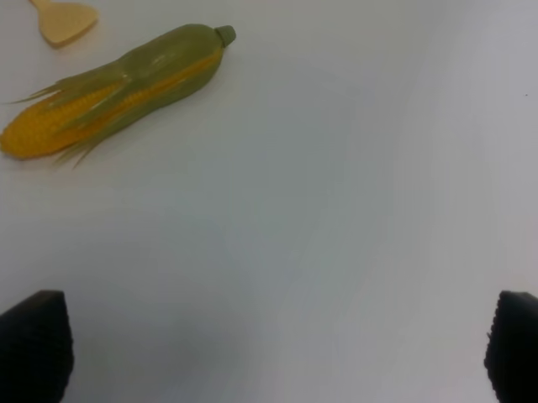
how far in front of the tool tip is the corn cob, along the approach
Roughly 303 millimeters ahead of the tips.
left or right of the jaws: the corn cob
Looks like left.
